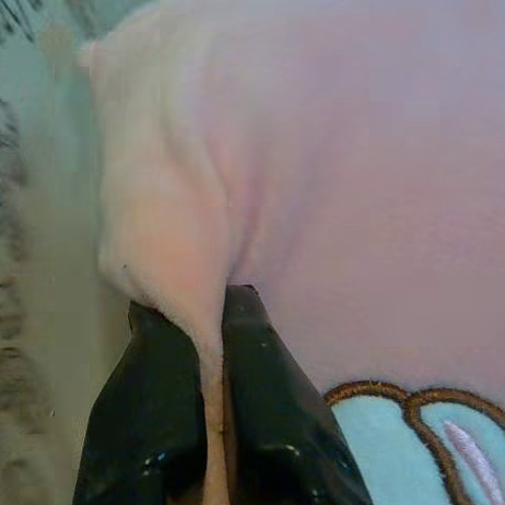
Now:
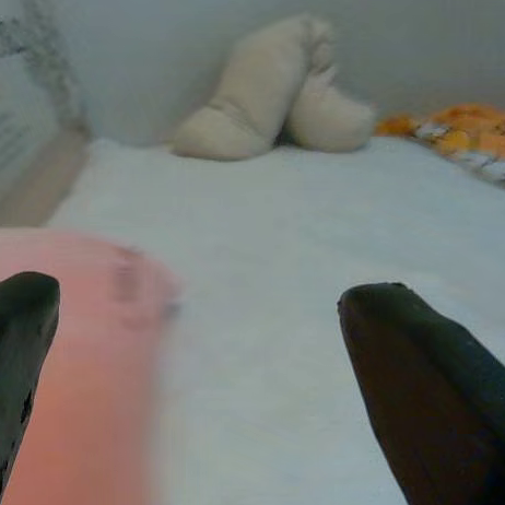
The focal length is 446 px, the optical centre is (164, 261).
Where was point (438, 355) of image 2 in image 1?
on the gripper
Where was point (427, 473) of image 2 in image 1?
on the gripper
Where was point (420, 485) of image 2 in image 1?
on the gripper
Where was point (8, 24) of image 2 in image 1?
out of view
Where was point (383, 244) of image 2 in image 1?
out of view
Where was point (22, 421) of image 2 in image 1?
on the gripper
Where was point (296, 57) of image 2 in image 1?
out of view
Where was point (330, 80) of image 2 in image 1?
out of view
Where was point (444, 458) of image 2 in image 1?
on the gripper
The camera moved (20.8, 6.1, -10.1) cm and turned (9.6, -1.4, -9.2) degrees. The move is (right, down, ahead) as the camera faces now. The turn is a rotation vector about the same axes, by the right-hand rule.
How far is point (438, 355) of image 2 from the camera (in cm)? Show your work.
Same point in image 1: it moves with the camera, so can't triangulate
Depth ~ 6.9 cm
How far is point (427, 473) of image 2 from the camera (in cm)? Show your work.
Same point in image 1: it moves with the camera, so can't triangulate
Depth ~ 7.0 cm
